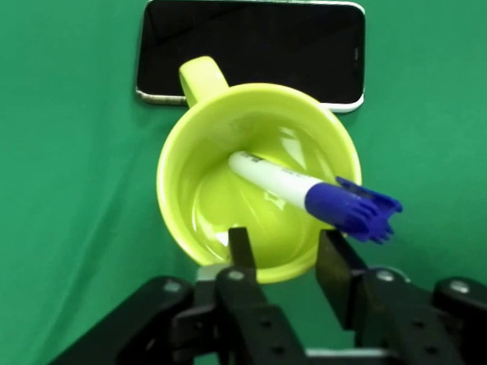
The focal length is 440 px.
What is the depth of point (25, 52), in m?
0.302
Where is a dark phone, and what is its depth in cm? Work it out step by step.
Location: (288, 43)
Edges: (140, 48), (363, 57)
Span in pixels = √((363 − 140)² + (57 − 48)²) = 223 px
Real span ≈ 14.6 cm
Distance from the camera = focal length × real span ÷ span in pixels = 440 × 14.6 ÷ 223 = 28.8 cm
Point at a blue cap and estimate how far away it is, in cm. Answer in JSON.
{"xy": [333, 208], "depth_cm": 14.8}
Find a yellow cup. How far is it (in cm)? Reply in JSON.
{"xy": [261, 119], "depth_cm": 19.7}
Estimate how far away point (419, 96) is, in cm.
27.9
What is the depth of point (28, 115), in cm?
29.4
